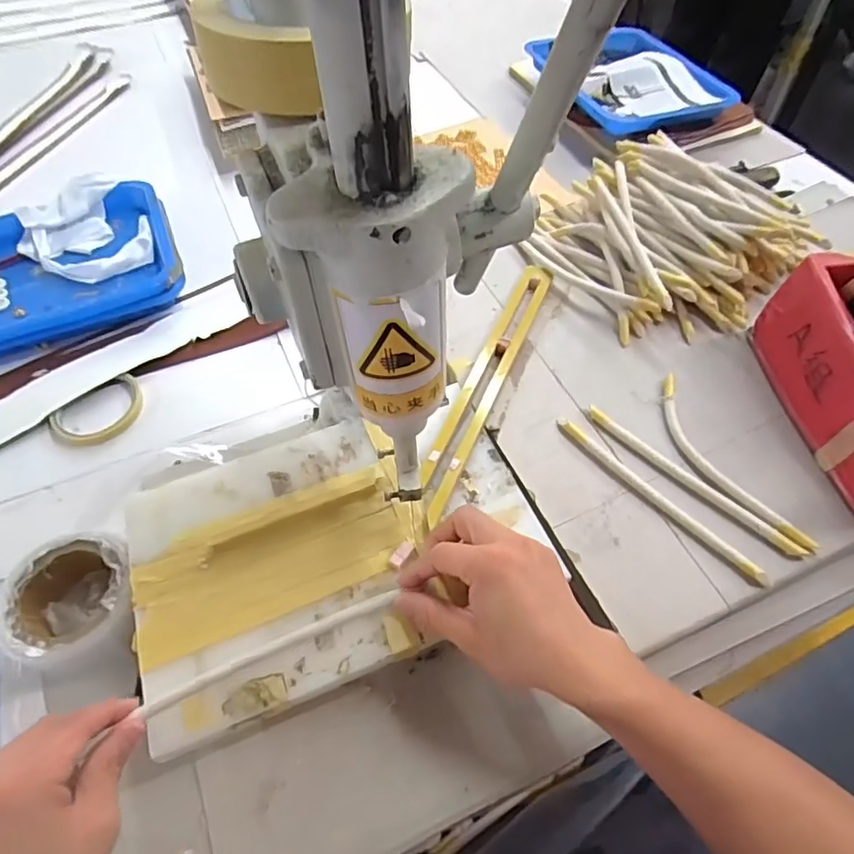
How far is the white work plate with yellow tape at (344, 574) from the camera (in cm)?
43.5
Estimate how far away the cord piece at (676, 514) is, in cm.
44.8
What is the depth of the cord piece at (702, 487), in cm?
45.4
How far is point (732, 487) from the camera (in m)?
0.455
